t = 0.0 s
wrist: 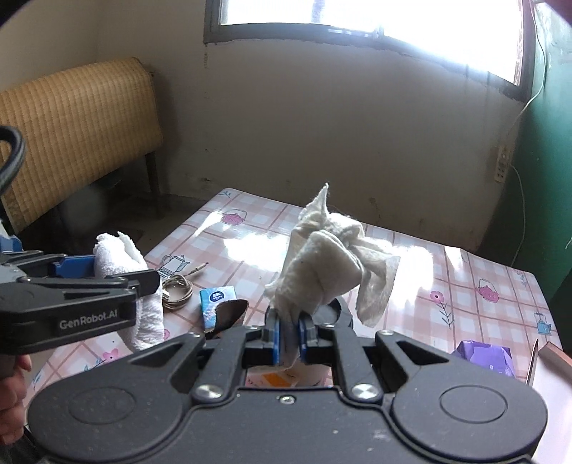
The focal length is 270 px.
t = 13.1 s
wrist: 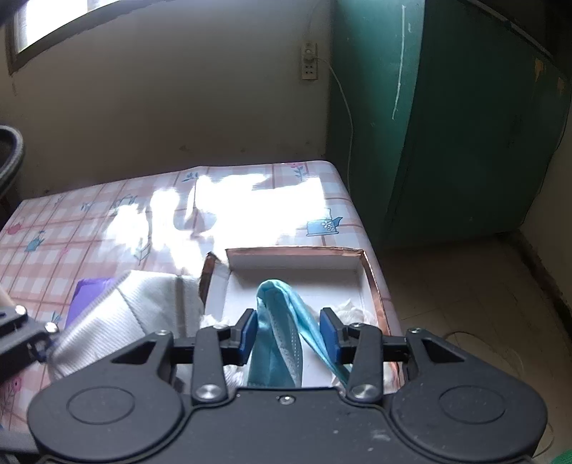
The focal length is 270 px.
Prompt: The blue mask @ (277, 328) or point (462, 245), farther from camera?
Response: Point (462, 245) is deeper.

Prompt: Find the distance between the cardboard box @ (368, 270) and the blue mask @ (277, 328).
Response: Roughly 18.9 cm in a straight line.

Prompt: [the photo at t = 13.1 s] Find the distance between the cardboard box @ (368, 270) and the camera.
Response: I'd say 29.1 cm.

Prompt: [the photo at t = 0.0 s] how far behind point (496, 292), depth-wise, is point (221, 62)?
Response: Point (221, 62) is 43.8 cm farther back.

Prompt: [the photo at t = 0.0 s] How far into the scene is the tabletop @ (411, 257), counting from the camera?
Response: That's 50.2 cm.

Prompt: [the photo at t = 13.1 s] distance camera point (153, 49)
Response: About 66.1 cm.

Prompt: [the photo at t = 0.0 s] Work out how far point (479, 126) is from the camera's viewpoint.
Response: The depth is 78.1 cm.

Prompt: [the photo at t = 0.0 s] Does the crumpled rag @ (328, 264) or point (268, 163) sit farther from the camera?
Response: Point (268, 163) is farther.

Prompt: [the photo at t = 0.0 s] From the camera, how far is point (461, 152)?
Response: Close to 87.0 cm.

